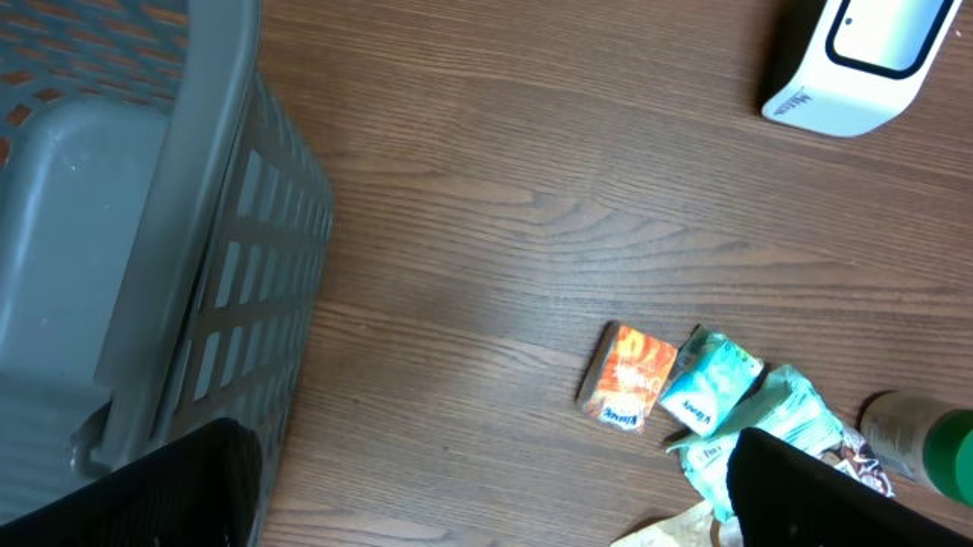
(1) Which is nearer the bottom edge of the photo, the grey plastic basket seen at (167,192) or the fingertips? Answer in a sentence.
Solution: The fingertips are nearer the bottom of the photo than the grey plastic basket seen at (167,192).
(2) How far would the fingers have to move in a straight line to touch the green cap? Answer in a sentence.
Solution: It measures 408 mm.
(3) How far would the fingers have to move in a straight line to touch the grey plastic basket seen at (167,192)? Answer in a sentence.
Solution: It measures 94 mm.
